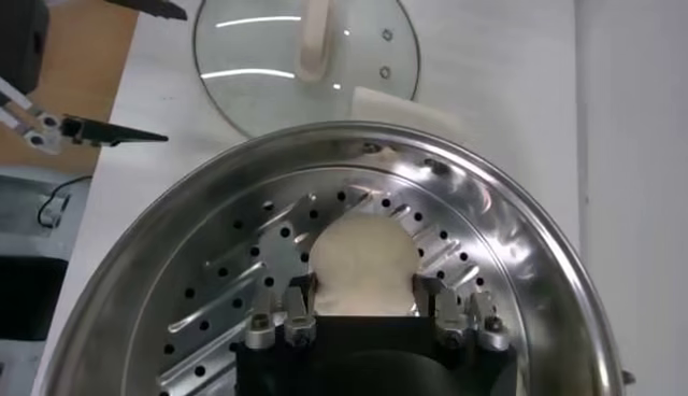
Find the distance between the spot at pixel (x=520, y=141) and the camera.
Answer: Around 477 mm.
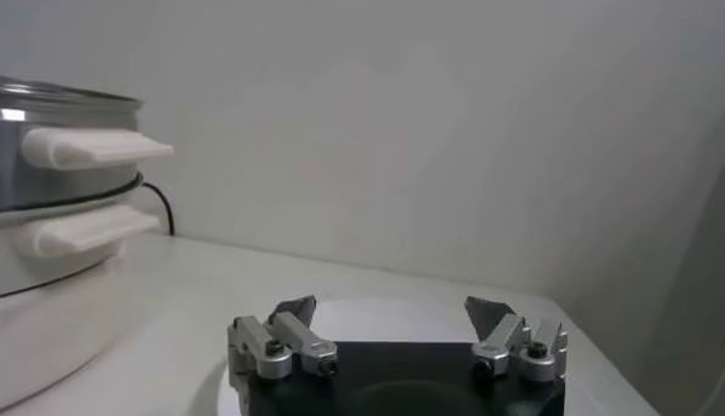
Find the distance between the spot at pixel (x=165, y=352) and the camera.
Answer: Around 364 mm.
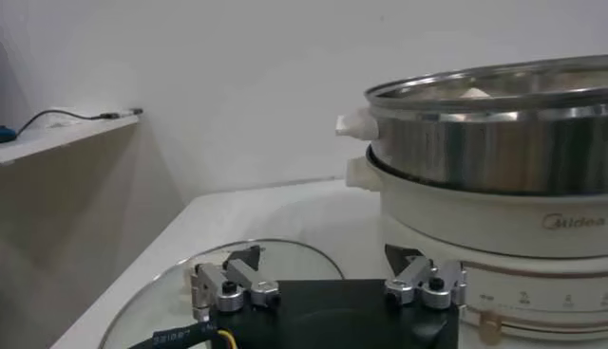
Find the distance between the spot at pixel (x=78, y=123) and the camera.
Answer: Around 657 mm.
